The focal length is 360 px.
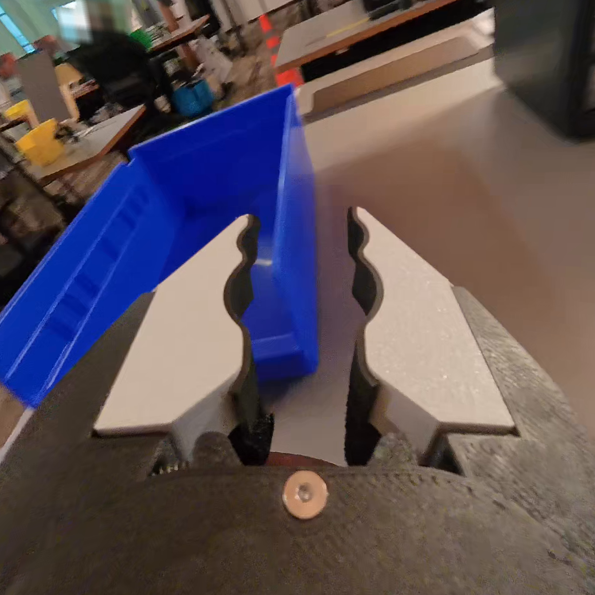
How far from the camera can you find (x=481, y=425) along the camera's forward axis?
0.066m

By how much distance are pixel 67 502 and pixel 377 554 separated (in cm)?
4.5

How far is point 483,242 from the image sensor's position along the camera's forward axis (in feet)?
0.868

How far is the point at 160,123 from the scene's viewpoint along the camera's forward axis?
12.858 ft

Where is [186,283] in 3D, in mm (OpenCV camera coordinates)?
(-30, -5, 97)

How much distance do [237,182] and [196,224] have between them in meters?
0.074

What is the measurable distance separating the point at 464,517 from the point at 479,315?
48 mm

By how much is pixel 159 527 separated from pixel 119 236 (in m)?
0.360

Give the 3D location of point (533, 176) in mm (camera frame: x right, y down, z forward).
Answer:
(198, -105, 283)

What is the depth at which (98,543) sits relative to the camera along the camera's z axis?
5.1 centimetres

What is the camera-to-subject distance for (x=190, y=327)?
8.5cm

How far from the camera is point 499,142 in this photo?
0.326 m

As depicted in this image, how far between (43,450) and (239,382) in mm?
33

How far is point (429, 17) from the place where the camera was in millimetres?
1403

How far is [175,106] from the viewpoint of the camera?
3831 mm

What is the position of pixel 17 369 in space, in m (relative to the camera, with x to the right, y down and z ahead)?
(-0.185, 0.043, 0.250)

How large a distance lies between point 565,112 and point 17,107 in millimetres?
5099

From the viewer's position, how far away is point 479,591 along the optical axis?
46mm
